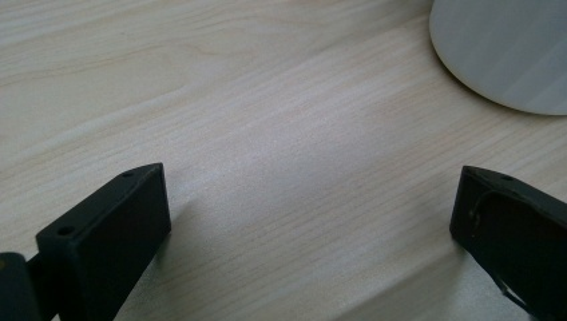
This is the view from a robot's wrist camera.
* **depth to the spot at pixel 237,12:** 145 mm
* **the spot at pixel 64,24 z-depth:** 142 mm
* **the spot at pixel 490,19 range from camera:** 95 mm
* **the spot at pixel 186,27 distance from viewpoint:** 141 mm
* **depth reading for the spot at pixel 194,300:** 86 mm
* **the spot at pixel 284,149 distance from viewpoint:** 108 mm
